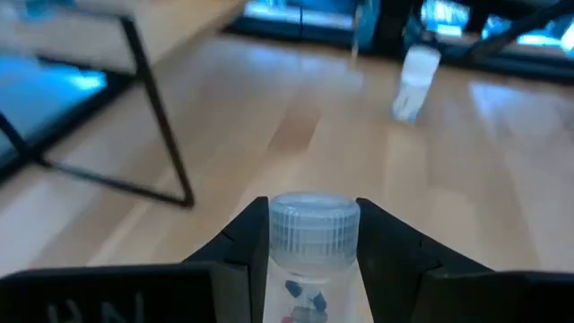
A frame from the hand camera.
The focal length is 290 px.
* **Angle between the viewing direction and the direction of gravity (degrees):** 45
